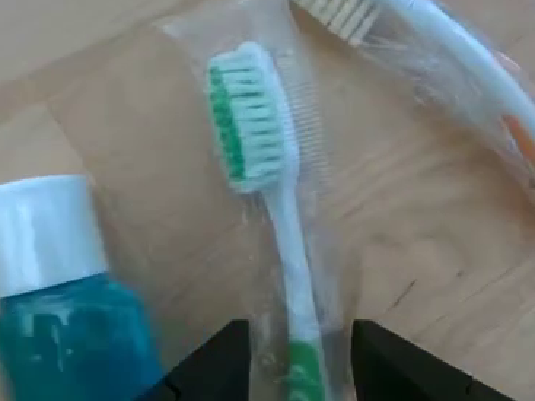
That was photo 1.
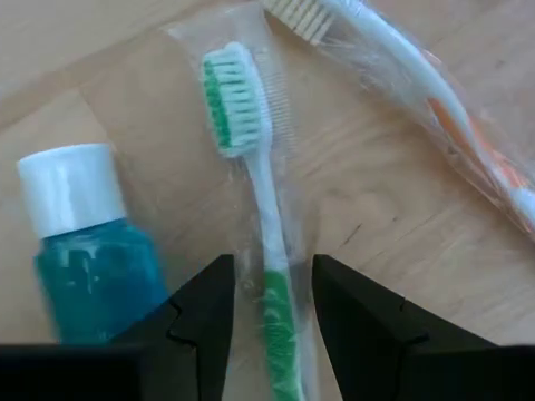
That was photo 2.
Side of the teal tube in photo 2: left.
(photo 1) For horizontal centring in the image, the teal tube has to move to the right.
